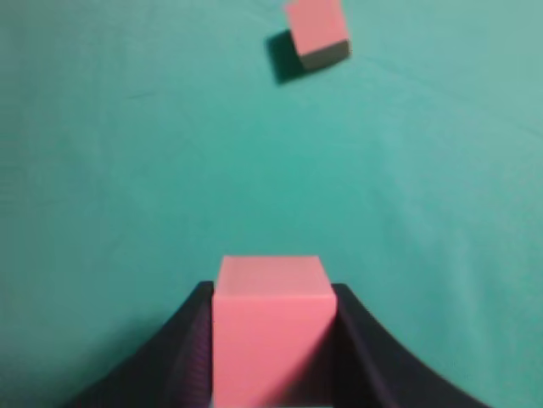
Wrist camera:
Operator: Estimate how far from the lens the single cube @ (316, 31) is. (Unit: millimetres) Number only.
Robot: 235
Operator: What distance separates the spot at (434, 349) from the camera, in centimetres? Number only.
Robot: 24.5
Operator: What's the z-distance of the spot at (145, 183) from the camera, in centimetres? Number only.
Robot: 28.3
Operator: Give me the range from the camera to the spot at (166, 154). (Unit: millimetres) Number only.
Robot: 281
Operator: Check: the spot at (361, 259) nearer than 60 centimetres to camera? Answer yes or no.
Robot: Yes
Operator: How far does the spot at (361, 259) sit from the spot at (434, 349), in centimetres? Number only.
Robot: 6.5
